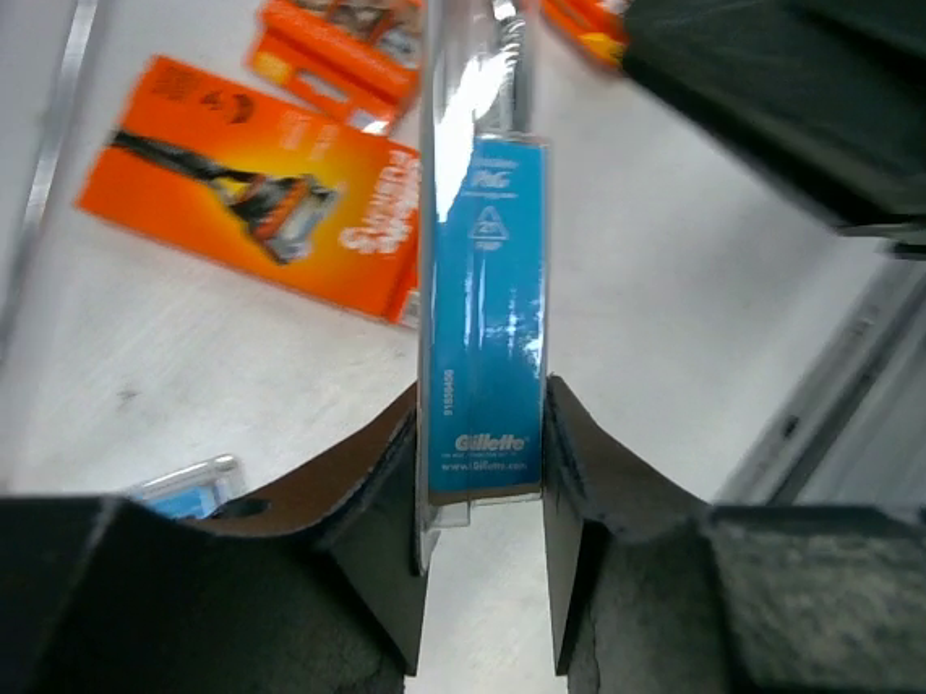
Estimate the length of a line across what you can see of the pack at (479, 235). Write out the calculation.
True size ≈ 2.2 cm
Endpoints: (421, 235), (544, 237)
Size in pixels = √((544 − 421)² + (237 − 235)²) = 123 px
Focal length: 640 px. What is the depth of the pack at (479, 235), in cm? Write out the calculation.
Depth = focal length × true size ÷ size in pixels = 640 × 2.2 ÷ 123 = 11.4 cm
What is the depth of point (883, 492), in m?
0.389
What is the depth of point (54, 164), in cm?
35.9
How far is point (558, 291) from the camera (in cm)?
38.5
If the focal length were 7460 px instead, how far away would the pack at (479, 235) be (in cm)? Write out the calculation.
Depth = focal length × true size ÷ size in pixels = 7460 × 2.2 ÷ 123 = 133.4 cm
